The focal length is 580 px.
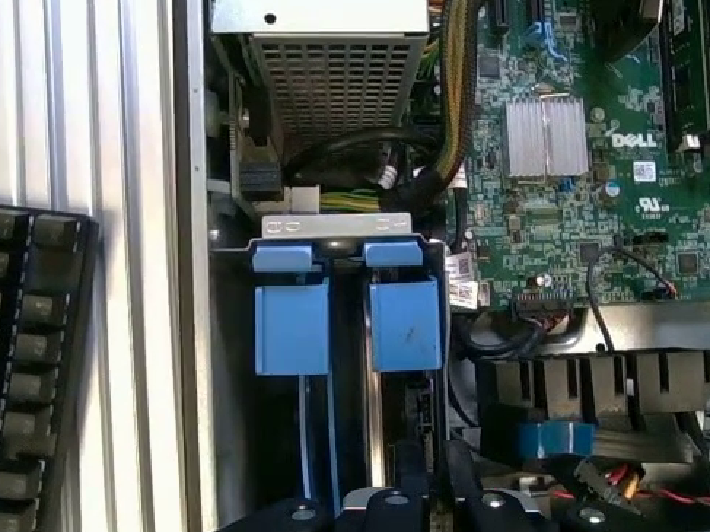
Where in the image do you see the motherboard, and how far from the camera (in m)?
[623,161], 0.320 m

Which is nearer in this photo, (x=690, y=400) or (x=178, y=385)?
(x=690, y=400)

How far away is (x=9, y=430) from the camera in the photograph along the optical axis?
0.29 metres

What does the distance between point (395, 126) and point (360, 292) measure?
0.09 metres

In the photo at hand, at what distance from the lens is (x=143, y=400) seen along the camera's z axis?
327 millimetres

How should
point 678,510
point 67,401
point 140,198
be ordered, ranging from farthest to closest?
point 140,198 > point 67,401 > point 678,510

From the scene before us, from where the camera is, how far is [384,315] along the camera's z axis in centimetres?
17.1

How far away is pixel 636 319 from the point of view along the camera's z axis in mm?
323

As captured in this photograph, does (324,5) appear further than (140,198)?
No

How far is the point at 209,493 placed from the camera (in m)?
0.15

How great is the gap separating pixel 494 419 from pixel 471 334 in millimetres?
84

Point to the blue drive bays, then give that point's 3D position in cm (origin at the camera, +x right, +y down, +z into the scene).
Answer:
[404,325], at (1.5, 1.8, 17.1)

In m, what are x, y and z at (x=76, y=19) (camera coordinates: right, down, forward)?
(-0.160, -0.142, 0.341)

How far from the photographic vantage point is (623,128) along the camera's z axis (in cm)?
32.1

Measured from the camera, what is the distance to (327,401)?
0.21 metres

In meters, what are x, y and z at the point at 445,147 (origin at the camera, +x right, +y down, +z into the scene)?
(0.038, -0.050, 0.241)

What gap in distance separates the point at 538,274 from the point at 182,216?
21.3 centimetres

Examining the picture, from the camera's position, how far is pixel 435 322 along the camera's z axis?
0.17 metres

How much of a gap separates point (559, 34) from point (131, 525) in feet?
1.21
